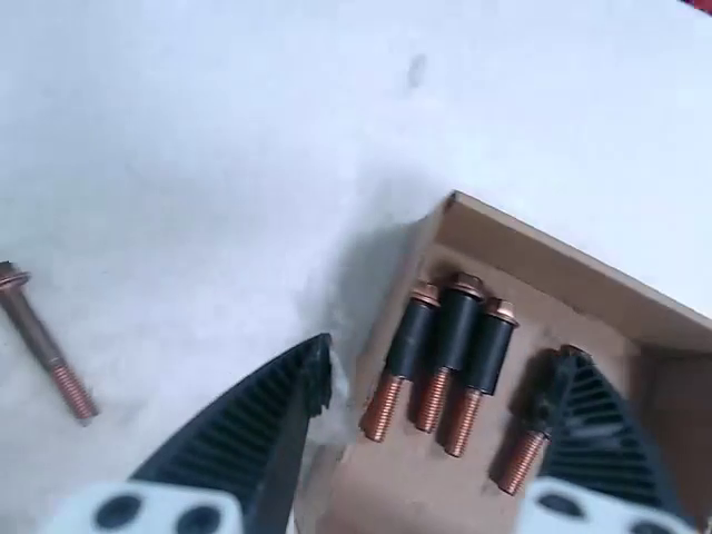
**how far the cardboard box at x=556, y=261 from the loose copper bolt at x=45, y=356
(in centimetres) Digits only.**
21.8

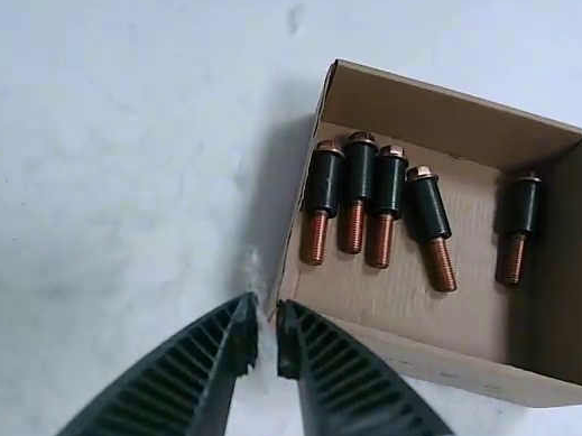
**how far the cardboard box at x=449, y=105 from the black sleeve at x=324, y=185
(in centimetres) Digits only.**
8.6

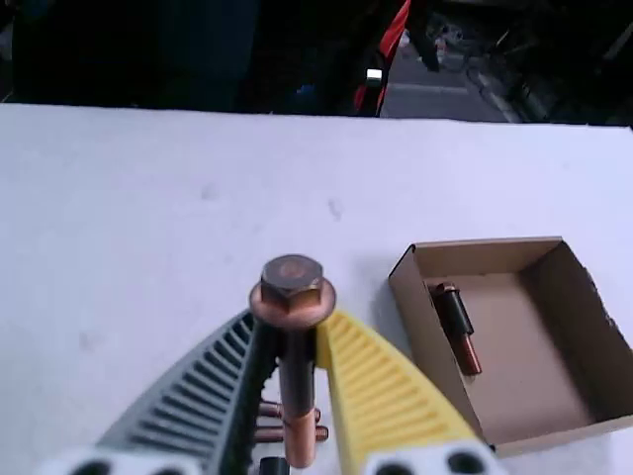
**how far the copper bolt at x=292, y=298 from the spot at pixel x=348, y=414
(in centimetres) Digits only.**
3.2

